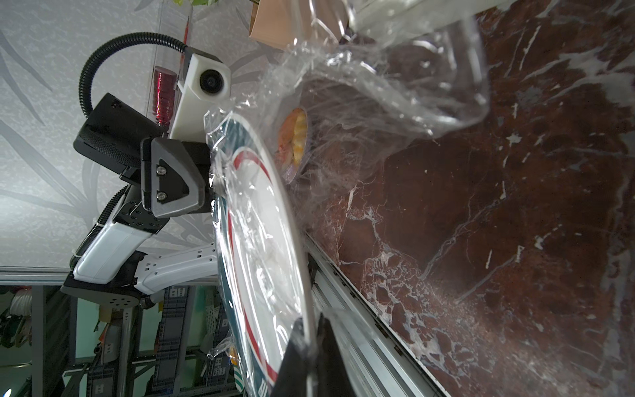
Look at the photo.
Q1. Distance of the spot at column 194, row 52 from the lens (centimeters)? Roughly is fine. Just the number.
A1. 19

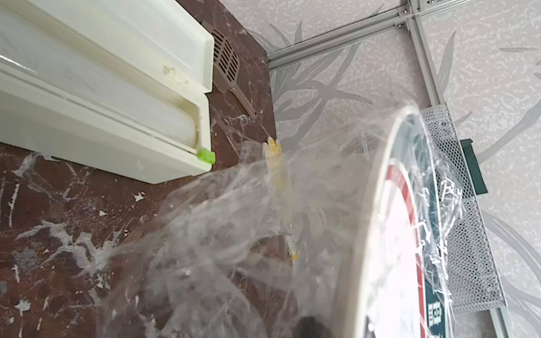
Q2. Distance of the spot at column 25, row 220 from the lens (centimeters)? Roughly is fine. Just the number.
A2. 33

